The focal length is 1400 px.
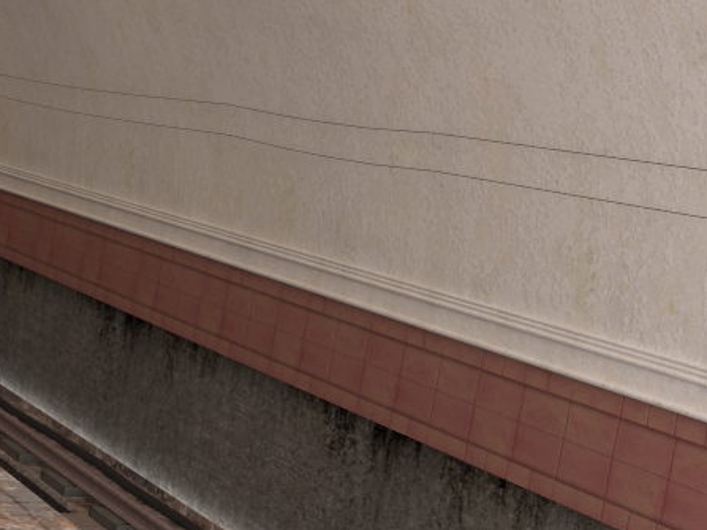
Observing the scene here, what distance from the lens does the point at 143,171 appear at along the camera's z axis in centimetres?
1228

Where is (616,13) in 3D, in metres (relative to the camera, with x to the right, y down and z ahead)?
(1.28, -1.23, 6.78)

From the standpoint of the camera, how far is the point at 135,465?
12.1m

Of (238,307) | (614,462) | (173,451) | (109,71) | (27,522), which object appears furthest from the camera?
(109,71)

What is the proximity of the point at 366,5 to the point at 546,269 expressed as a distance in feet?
6.90

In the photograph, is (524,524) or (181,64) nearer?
(524,524)

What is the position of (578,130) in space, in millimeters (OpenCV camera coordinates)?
(1193, -715, 7382)

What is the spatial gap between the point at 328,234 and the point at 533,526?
2.80 meters

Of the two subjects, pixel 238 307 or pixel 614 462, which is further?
pixel 238 307

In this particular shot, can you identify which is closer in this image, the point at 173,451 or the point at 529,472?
the point at 529,472

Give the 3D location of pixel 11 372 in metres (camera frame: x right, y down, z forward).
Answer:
(-3.45, 1.09, 14.64)

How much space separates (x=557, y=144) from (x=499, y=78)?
56cm

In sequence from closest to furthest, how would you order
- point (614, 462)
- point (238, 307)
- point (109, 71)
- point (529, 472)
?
point (614, 462), point (529, 472), point (238, 307), point (109, 71)

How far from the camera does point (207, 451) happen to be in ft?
36.2

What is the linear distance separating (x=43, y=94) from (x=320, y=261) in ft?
17.9

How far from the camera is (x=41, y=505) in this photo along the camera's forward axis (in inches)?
272

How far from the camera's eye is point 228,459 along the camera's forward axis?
1076 centimetres

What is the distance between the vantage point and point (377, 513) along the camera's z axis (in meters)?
9.08

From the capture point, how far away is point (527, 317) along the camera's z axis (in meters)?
7.86

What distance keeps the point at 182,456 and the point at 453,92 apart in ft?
14.6

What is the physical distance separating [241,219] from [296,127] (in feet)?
3.61

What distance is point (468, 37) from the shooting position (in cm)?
792

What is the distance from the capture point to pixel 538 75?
296 inches
